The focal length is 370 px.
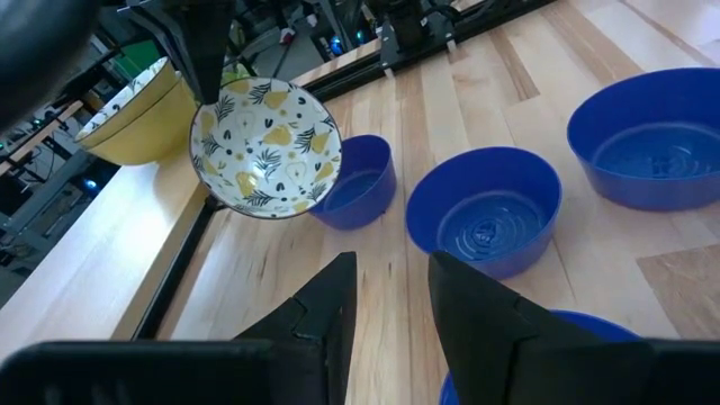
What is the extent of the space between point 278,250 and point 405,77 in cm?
36.5

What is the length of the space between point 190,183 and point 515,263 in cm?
28.4

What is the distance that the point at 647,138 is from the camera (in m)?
0.312

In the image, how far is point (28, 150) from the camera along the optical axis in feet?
8.899

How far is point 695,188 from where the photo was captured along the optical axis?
23.7 cm

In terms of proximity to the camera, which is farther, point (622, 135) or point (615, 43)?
point (615, 43)

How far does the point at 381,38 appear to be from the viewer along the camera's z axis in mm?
689

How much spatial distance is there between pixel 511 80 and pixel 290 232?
0.345 meters

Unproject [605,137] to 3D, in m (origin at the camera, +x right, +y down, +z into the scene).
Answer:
(0.218, -0.061, 0.324)

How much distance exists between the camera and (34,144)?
2.767 m

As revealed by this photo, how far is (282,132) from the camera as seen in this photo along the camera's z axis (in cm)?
34.5

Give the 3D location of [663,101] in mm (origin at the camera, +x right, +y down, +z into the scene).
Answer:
(254, -88, 304)

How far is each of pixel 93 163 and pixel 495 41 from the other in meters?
3.420

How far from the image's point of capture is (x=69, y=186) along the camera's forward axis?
292.9 centimetres

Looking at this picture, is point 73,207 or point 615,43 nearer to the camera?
point 615,43

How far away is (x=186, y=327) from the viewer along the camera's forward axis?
439mm

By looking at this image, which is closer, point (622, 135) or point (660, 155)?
point (660, 155)

